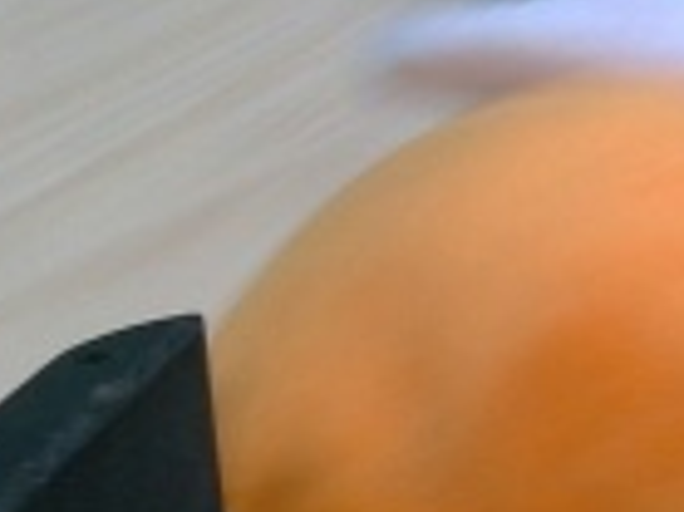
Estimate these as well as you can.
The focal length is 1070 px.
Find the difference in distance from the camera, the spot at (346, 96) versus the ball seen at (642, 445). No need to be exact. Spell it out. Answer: One hundred fifty-nine millimetres
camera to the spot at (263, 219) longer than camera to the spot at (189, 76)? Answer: Nope
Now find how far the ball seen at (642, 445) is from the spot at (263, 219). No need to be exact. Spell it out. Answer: One hundred thirty-seven millimetres
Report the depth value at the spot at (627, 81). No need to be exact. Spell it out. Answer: One hundred forty-five millimetres
